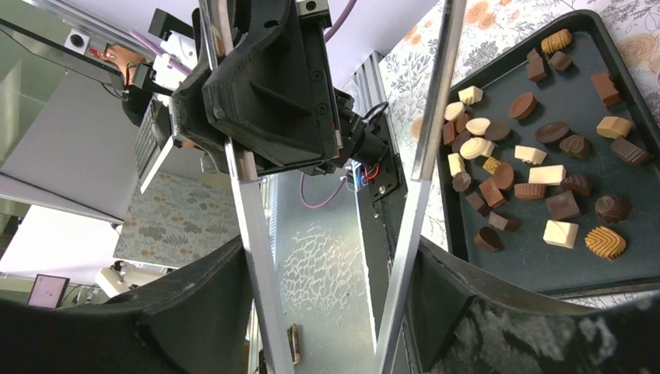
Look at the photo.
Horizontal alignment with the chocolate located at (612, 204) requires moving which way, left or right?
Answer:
right
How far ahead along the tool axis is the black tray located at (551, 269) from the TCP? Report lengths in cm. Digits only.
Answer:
8.9
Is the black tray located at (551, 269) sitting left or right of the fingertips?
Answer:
right
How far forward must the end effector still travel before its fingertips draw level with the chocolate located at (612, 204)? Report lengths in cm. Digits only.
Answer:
11.9
